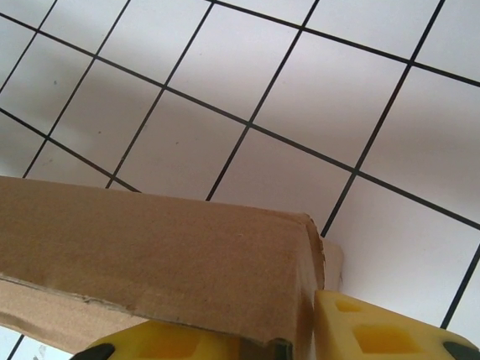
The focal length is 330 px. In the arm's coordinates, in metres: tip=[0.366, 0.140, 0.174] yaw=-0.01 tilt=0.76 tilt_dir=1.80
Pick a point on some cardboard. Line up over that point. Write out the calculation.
Cardboard: pixel (96, 259)
Spot straight below the gripper: (275, 309)
Gap right in the image ≈ -0.042 m
Gap up in the image ≈ 0.014 m
Image right, in the arm's axes = (cos(yaw), sin(yaw)) = (cos(-0.01), sin(-0.01)) = (1.000, -0.010)
Image up, in the arm's axes = (-sin(yaw), cos(yaw)) = (0.010, 1.000)
Move = gap right × image right + gap up × image up = -0.042 × (1.000, -0.010) + 0.014 × (0.010, 1.000) = (-0.042, 0.014) m
Target = tip + move = (0.366, 0.140) + (-0.042, 0.014) = (0.324, 0.154) m
Length of the move = √((-0.042)² + 0.014²) = 0.044 m
Lined up to begin with (within 0.02 m)? 0.044 ≥ 0.02, so no
